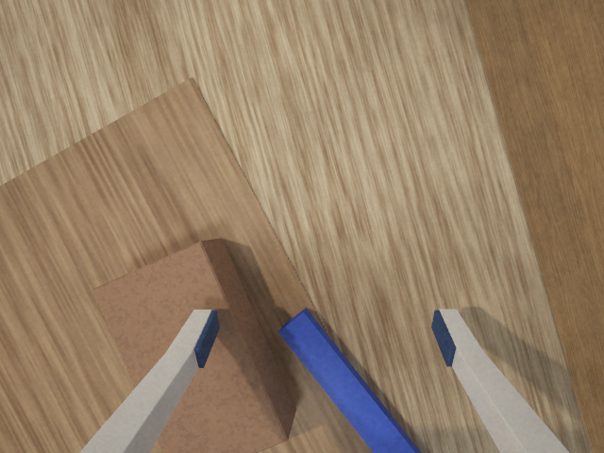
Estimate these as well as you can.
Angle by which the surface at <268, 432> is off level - 0°
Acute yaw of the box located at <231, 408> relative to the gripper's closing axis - 66°
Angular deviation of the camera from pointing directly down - 8°
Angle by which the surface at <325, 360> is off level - 0°
